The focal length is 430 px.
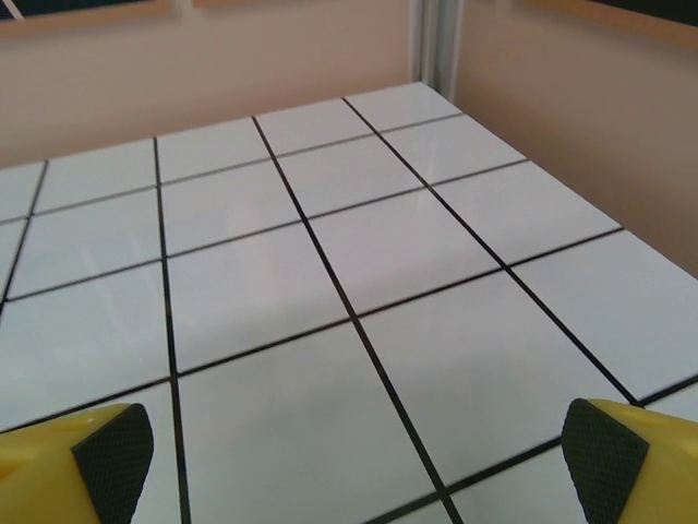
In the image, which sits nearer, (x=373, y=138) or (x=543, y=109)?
(x=543, y=109)

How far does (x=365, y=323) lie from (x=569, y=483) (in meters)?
0.119

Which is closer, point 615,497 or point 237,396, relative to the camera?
point 615,497

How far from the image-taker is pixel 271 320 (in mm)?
247

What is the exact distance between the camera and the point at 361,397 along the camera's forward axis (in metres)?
0.208

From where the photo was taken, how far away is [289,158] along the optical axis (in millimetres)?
382

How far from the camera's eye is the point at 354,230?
30.3cm

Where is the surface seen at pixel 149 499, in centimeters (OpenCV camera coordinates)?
(-8.4, 9.8, 17.9)

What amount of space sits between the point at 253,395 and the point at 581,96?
0.316 m

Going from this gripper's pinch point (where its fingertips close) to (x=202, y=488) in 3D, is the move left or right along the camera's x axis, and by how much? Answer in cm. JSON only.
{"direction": "left", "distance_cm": 6.4}

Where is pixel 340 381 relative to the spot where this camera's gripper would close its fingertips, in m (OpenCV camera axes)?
(-0.006, 0.023, 0.122)

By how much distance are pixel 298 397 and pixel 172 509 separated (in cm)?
6.9

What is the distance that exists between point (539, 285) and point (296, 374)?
0.497ft

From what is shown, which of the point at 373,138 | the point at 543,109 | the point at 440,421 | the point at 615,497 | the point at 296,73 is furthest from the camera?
the point at 296,73

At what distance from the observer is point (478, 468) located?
0.181 metres

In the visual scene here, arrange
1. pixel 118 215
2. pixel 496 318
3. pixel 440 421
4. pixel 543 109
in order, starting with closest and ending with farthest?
pixel 440 421
pixel 496 318
pixel 118 215
pixel 543 109

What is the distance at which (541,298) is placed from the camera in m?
0.248

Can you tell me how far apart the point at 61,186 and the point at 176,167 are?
9.9cm

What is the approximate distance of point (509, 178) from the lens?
340 millimetres

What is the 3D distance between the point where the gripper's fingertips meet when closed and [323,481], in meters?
0.105

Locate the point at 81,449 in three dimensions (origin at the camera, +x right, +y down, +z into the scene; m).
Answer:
(-0.045, 0.031, 0.072)

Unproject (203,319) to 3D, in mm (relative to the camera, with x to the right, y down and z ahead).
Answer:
(-85, 31, 251)

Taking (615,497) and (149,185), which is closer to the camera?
(615,497)

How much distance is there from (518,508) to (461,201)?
210 millimetres

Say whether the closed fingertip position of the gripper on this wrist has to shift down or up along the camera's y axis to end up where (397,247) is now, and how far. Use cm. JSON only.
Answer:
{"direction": "up", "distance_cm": 4.7}

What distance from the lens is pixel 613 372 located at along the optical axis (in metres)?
0.210

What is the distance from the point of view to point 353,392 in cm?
21.1
